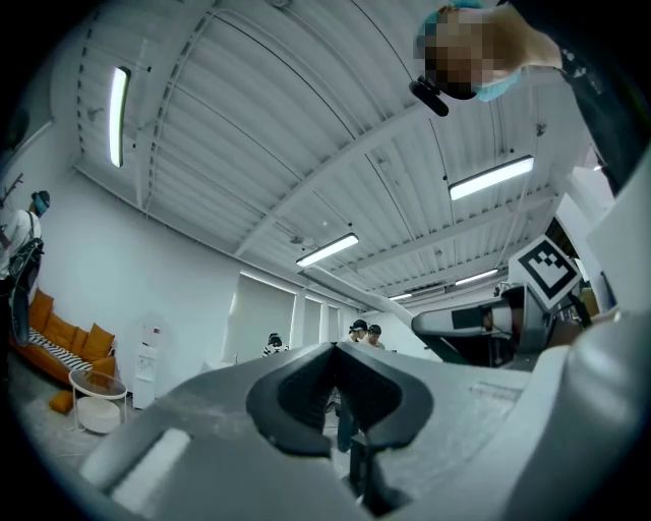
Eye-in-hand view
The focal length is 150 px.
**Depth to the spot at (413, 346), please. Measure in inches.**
141.0 inches or so.

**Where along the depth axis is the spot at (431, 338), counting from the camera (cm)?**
Estimated at 13.6 centimetres.

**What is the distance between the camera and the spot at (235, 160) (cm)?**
The depth is 129.1 centimetres.

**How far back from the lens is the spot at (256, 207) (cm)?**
Approximately 182.2 centimetres.

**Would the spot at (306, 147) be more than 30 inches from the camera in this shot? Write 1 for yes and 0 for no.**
1

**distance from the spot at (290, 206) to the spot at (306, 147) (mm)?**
About 658 millimetres apart.

